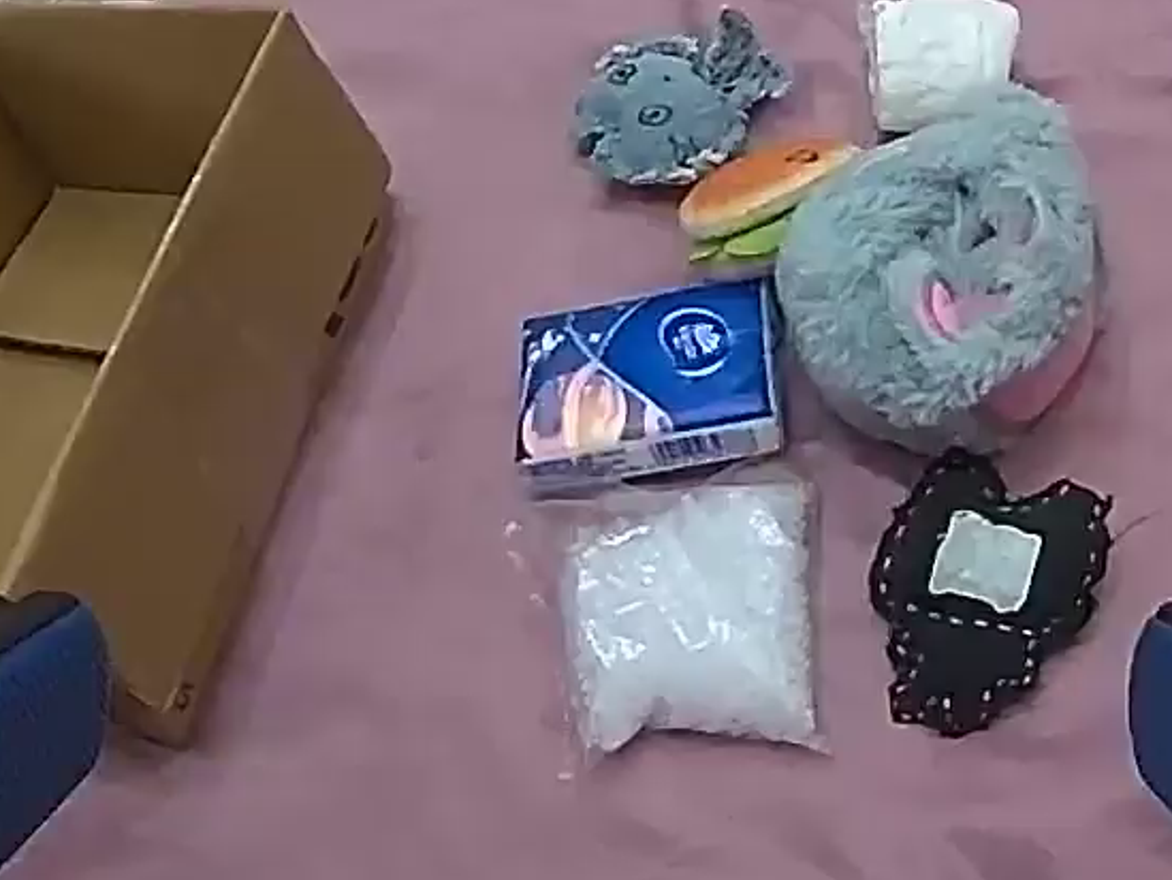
Prompt: Is the grey fuzzy plush at pixel (946, 272) skinnier than 60mm? Answer in JSON.
Response: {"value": false}

Prompt: Toward which side of the image, left or right, must the open empty cardboard box at pixel (28, 357) move to be horizontally centred? Answer in JSON.
Response: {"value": "right"}

Prompt: Someone wants to drag the grey fuzzy plush at pixel (946, 272) to the blue tissue pack at pixel (652, 394). Do they drag it right or left in the picture? Answer in JSON.
Response: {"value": "left"}

